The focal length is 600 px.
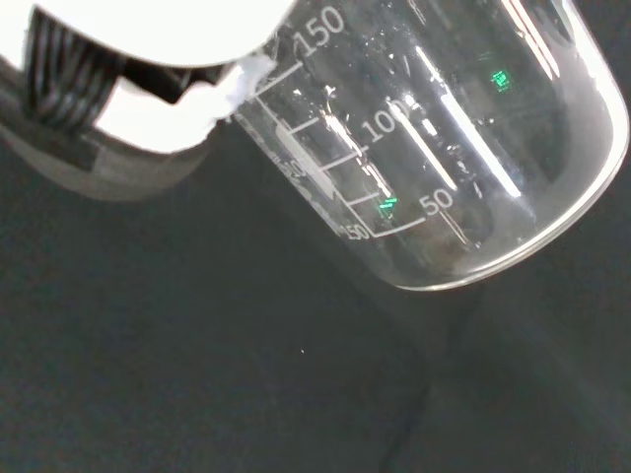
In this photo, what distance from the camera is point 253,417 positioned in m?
0.276

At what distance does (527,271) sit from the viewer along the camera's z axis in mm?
373

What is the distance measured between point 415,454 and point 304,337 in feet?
0.320

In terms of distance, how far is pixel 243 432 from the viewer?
27.4cm

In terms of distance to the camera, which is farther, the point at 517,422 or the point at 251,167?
the point at 517,422

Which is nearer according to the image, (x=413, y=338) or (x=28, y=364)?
(x=28, y=364)

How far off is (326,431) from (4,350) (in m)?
0.150

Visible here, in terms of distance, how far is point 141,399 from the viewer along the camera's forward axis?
9.84 inches

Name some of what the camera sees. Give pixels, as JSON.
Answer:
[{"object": "held beaker", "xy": [435, 148]}]

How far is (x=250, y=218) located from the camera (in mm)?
276

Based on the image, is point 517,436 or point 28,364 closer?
point 28,364

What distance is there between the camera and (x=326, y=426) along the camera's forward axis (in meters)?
0.297

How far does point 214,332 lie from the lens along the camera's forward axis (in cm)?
26.7

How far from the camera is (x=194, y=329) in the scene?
0.262 meters

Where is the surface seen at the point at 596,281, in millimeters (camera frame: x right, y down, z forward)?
(187, 30, 409)

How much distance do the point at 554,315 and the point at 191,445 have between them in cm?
24.4

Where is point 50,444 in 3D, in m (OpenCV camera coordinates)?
(-0.102, 0.079, 0.232)

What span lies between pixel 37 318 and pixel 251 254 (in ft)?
0.300
